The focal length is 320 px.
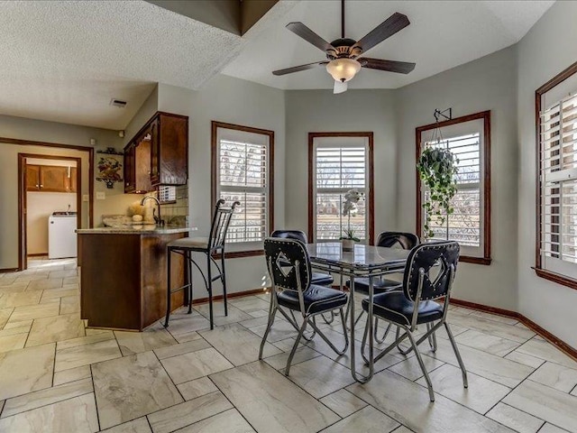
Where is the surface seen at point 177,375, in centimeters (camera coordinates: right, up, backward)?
(-74, -106, -217)

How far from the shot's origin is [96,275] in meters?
3.01

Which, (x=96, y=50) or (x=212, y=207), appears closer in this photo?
(x=96, y=50)

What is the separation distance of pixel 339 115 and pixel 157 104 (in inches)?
90.7

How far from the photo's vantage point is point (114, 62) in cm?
314

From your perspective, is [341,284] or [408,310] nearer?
[408,310]

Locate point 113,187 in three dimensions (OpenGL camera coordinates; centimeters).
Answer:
(-317, 53, -586)

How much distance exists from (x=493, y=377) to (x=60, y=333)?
349cm

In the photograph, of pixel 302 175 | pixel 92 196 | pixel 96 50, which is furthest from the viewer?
pixel 92 196

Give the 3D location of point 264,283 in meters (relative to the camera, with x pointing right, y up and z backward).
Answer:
(-0.32, -0.90, -4.36)

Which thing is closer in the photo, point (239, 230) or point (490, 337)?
point (490, 337)

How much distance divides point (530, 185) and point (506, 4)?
5.39 feet

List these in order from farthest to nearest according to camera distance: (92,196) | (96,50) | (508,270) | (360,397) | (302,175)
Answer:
(92,196)
(302,175)
(508,270)
(96,50)
(360,397)

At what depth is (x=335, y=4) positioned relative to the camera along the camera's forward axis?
3061 mm

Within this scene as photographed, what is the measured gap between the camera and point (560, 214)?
265 cm

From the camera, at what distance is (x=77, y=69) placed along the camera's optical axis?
130 inches

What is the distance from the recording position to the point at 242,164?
4148 mm

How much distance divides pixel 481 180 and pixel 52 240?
8208 millimetres

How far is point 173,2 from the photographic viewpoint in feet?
7.63

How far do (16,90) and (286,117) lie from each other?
3327mm

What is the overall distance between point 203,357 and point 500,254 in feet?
10.4

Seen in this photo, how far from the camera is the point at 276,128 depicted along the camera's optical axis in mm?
4398

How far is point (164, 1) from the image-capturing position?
228 centimetres
